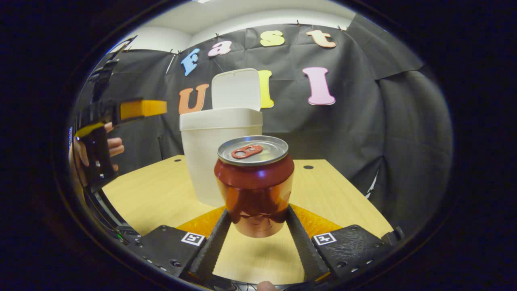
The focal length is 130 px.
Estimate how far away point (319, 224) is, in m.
0.088
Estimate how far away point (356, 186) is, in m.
0.678
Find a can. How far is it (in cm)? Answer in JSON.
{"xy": [253, 170], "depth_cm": 8.2}
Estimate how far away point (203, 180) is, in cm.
32.7
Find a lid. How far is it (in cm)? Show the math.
Location: (250, 150)
Edges: (217, 153), (288, 148)
Apparent size = sqrt((288 - 217)**2 + (153 - 148)**2) = 71 px
True size ~ 5.3 cm
Distance from the camera = focal length * true size / apparent size = 130 * 5.3 / 71 = 9.7 cm
